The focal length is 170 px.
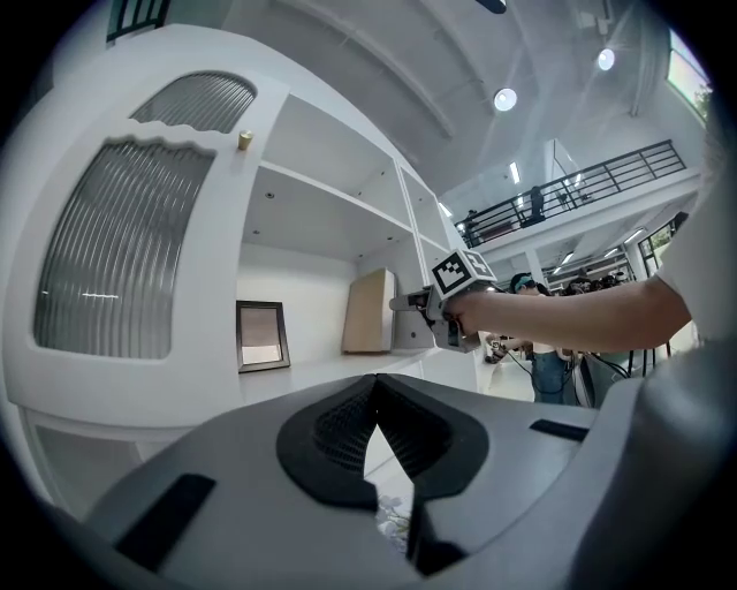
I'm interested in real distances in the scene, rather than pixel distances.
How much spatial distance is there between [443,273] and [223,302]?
0.288m

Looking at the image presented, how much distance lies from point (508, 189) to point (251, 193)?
5.879 m

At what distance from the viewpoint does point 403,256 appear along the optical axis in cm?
47.7

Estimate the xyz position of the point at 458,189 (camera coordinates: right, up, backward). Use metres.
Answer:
(2.379, 2.814, -4.042)

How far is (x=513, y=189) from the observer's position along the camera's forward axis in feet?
11.729

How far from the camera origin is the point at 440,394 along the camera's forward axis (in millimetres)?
77

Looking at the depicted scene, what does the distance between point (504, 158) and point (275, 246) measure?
540.0 centimetres

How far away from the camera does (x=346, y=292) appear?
0.548 meters

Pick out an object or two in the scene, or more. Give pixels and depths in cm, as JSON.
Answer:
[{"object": "book", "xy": [371, 311], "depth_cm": 44.4}]

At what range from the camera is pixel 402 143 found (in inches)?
113.95

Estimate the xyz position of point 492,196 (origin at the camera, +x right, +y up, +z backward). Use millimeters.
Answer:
(3369, 2689, -3914)

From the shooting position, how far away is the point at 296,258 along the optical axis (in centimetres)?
45.6

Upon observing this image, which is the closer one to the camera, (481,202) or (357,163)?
(357,163)

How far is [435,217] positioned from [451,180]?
4400 millimetres

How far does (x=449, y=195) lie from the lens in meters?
4.240

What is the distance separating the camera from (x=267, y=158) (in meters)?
0.416

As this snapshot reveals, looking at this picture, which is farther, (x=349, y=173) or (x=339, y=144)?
(x=349, y=173)
